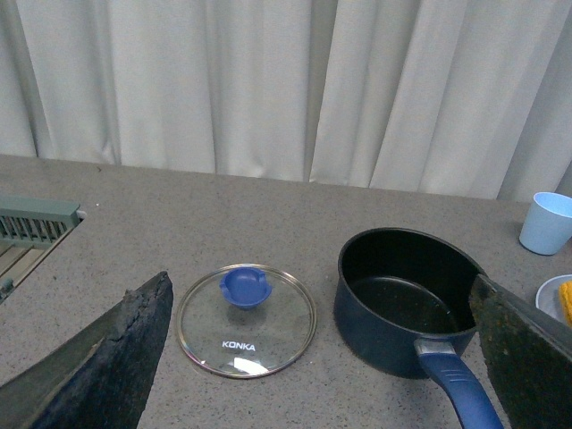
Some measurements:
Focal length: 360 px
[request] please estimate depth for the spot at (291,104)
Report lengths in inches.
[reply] approximately 25.6 in
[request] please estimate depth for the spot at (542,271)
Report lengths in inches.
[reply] approximately 21.8 in
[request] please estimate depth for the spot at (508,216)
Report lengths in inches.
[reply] approximately 26.9 in
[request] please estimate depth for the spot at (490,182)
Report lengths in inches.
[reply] approximately 28.3 in
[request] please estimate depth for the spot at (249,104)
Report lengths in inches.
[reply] approximately 26.1 in
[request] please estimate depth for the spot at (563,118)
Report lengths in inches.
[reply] approximately 25.3 in
